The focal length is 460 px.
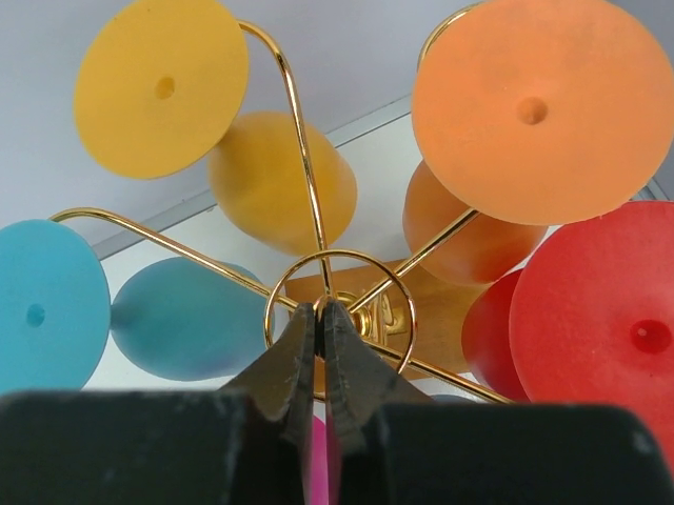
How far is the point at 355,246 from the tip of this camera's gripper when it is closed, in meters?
0.379

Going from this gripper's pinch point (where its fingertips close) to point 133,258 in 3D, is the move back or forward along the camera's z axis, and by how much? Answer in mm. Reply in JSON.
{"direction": "forward", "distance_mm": 415}

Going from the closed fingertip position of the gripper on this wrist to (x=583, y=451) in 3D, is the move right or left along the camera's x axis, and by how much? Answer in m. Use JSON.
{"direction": "right", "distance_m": 0.022}

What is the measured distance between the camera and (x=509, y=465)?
31 millimetres

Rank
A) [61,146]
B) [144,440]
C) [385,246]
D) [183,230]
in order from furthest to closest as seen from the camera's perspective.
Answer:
[183,230] > [385,246] > [61,146] > [144,440]

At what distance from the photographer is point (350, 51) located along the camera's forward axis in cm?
46.4

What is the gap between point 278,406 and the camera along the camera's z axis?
6.9 cm

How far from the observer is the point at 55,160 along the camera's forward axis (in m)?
0.430

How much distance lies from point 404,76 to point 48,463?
562mm

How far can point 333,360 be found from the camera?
95mm

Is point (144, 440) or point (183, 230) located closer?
point (144, 440)

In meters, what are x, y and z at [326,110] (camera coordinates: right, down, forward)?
(-0.012, -0.167, 0.536)

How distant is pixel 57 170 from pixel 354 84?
325 millimetres

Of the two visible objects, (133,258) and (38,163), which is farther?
(133,258)

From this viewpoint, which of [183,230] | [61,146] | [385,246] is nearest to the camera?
[61,146]

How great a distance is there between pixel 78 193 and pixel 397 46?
379mm

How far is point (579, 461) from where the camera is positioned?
0.031 meters

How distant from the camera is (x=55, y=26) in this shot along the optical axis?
0.322 m

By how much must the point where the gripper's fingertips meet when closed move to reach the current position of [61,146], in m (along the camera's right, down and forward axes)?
(-0.255, -0.119, 0.271)

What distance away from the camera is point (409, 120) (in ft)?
1.834

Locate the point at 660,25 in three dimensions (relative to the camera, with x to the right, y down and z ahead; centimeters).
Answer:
(31.3, -22.0, 44.6)

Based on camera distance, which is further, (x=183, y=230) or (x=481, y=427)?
(x=183, y=230)

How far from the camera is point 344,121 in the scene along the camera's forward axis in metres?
0.566

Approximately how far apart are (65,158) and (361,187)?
0.313 m

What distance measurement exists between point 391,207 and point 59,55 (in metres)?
0.350

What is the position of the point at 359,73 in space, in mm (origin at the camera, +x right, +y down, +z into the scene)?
(24, -197, 500)

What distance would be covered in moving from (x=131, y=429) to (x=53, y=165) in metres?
0.492
